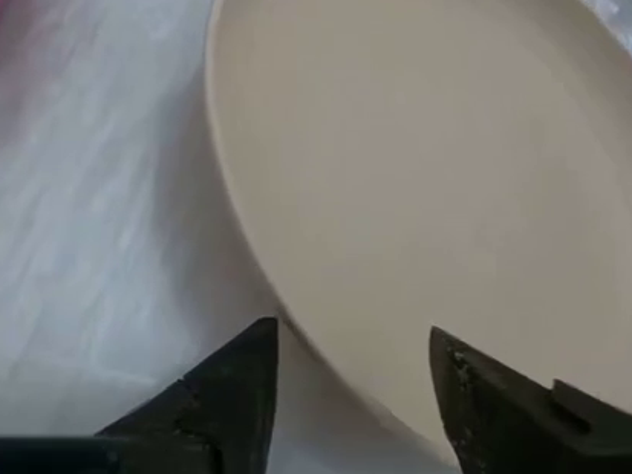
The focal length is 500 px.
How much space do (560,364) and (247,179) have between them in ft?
0.396

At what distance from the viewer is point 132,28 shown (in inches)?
5.69

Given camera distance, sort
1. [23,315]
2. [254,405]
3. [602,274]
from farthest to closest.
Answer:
[602,274]
[23,315]
[254,405]

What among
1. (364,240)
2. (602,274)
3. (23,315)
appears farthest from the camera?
(602,274)

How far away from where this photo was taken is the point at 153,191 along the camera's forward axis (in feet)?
0.428

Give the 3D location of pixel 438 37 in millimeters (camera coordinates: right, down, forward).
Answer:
(51, -83, 209)

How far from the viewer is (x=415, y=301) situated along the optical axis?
155mm

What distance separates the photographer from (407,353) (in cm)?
14.4

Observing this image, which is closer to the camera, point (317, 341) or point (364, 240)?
point (317, 341)

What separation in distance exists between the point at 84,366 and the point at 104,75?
3.10 inches

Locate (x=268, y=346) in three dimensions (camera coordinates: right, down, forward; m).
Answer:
(-0.009, 0.020, 0.091)

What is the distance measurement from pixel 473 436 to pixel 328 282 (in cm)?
6.7

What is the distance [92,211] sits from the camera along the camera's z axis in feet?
0.398

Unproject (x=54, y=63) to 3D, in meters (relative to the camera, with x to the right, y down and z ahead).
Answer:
(-0.070, -0.046, 0.130)

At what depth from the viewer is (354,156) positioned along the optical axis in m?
0.167

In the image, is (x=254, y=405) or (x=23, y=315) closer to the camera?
(x=254, y=405)

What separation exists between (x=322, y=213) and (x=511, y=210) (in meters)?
0.082

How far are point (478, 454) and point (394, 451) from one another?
58mm

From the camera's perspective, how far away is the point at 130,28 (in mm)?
145

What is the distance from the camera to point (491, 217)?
7.27 inches

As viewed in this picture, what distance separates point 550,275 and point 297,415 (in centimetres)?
11.2

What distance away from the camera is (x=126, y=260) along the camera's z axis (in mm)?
121

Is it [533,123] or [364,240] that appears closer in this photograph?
[364,240]
